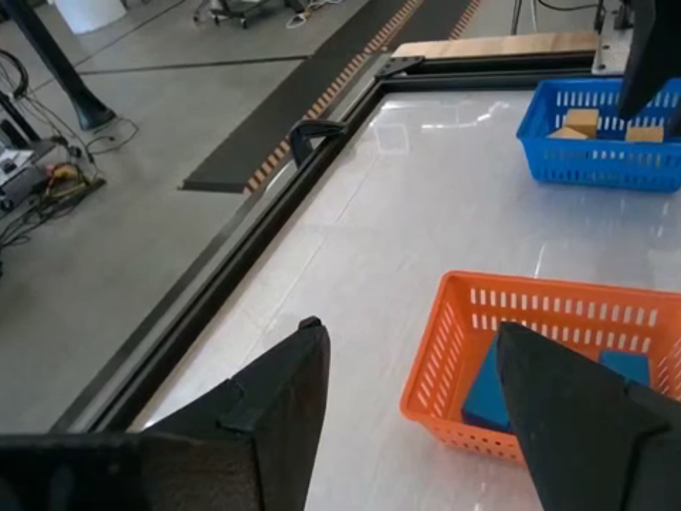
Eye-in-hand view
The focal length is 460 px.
depth from camera for the surface at <229, 200>
(in metres) Answer: 2.23 meters
Give the depth of the surface at <458, 311> relative to the camera. (in metres) Answer: 0.33 meters
Report the depth value at the surface at <2, 136>. (in metres) Answer: 3.06 meters
I want to know how far the surface at <379, 151> is from the camera. (in metres) Answer: 0.57 meters
Any idea how far the surface at <229, 200> is from the surface at <246, 310>? (in metres) Answer: 1.86 meters
Depth of the surface at <216, 198> from the viewer? (in metres) Answer: 2.28 meters
